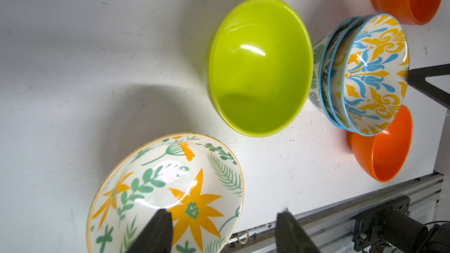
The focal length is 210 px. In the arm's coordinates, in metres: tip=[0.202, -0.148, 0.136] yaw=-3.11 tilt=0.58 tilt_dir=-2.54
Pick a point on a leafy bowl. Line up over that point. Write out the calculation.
Leafy bowl: at (159, 177)
Spot straight below the gripper: (169, 144)
Offset right in the picture ≈ -0.010 m
Offset up in the picture ≈ -0.032 m
Picture right, in the arm's axes = (cos(yaw), sin(yaw)) = (cos(-3.11), sin(-3.11)) = (-1.000, -0.032)
Picture up, in the arm's axes = (-sin(yaw), cos(yaw)) = (0.032, -1.000)
Move = offset right * picture right + offset up * picture up = -0.010 * (-1.000, -0.032) + (-0.032) * (0.032, -1.000) = (0.009, 0.032) m
Target = tip + move = (0.202, -0.148) + (0.009, 0.032) = (0.211, -0.116) m
Distance to move = sqrt(0.009^2 + 0.032^2) = 0.033 m
Lined up to begin with (within 0.02 m)? 0.033 >= 0.02, so no
